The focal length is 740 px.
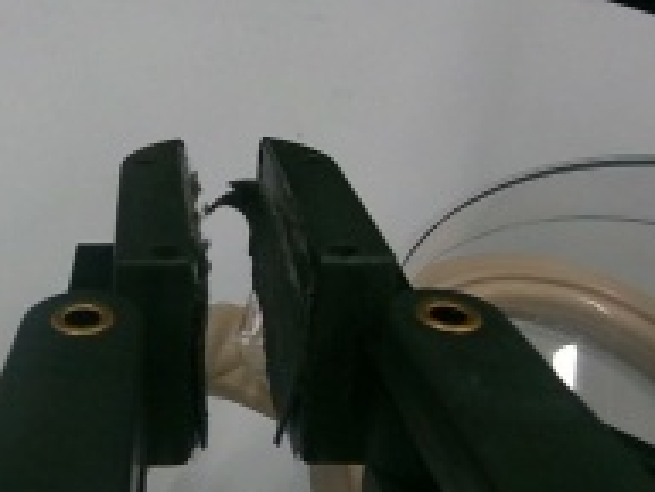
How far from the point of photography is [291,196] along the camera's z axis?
3.79 inches

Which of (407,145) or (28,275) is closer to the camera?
(28,275)

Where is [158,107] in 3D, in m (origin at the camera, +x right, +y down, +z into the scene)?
(-0.068, -0.056, 0.292)

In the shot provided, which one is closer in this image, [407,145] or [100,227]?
[100,227]

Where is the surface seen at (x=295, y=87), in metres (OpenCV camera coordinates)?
(-0.015, -0.069, 0.322)

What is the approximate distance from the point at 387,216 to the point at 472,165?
0.053m

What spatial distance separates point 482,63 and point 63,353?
0.328 metres

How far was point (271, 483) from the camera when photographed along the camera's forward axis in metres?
0.205

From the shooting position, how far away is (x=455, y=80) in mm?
354

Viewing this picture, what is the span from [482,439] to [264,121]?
250 mm

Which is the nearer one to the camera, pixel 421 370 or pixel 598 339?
pixel 421 370

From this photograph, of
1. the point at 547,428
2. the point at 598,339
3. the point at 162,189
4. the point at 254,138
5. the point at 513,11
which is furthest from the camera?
the point at 513,11

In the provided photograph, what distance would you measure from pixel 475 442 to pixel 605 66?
0.359 meters

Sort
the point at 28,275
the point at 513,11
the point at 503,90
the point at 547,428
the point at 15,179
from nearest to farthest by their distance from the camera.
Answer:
1. the point at 547,428
2. the point at 28,275
3. the point at 15,179
4. the point at 503,90
5. the point at 513,11

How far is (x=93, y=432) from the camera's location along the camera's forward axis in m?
0.060

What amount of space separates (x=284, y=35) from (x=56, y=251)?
0.546 feet

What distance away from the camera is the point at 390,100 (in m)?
0.332

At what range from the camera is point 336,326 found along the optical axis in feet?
0.283

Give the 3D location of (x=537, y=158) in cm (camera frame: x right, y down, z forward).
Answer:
(8.4, -3.7, 33.0)

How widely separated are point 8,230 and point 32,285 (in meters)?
0.025

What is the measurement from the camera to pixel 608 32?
410 mm

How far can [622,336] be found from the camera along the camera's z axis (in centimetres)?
13.9

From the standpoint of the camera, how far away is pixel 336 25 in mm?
362
